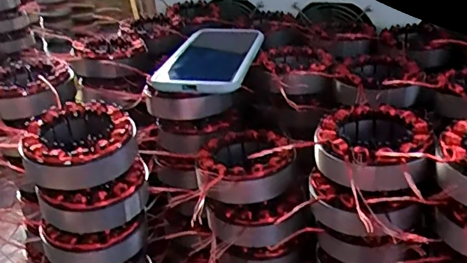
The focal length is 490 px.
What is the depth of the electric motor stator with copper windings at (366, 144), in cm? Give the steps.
Opposite edges: (314, 147), (432, 147)
Actual span across the view ≈ 9.0 cm
Apparent span = 432 − 314 = 118 px
Depth = focal length × actual span ÷ apparent span = 490 × 9.0 ÷ 118 = 37.4 cm
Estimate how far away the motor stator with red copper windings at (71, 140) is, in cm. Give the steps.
Opposite edges: (18, 147), (138, 147)
Actual span across the view ≈ 9.6 cm
Apparent span = 138 − 18 = 120 px
Depth = focal length × actual span ÷ apparent span = 490 × 9.6 ÷ 120 = 39.2 cm
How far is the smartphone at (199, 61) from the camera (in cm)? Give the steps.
Opposite edges: (149, 81), (263, 34)
Actual span across the view ≈ 13.0 cm
Apparent span = √((263 − 149)² + (81 − 34)²) = 123 px
Depth = focal length × actual span ÷ apparent span = 490 × 13.0 ÷ 123 = 51.8 cm
